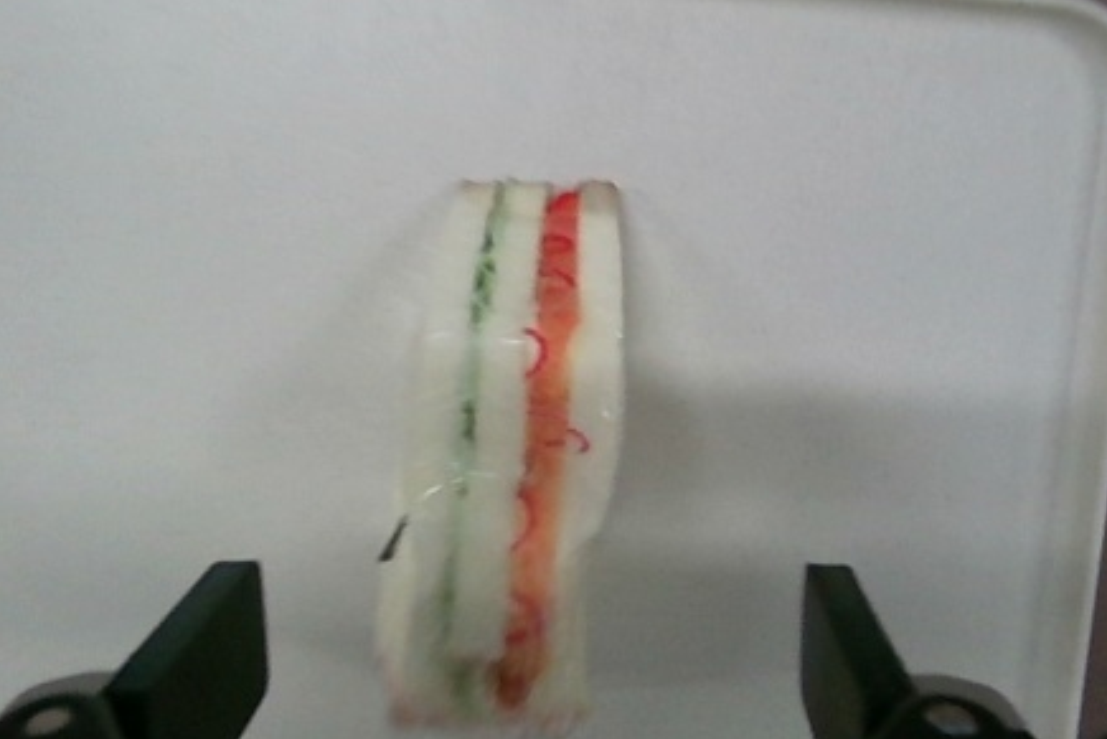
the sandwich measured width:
5.0cm.
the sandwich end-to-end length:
13.7cm.
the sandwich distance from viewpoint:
22.7cm.
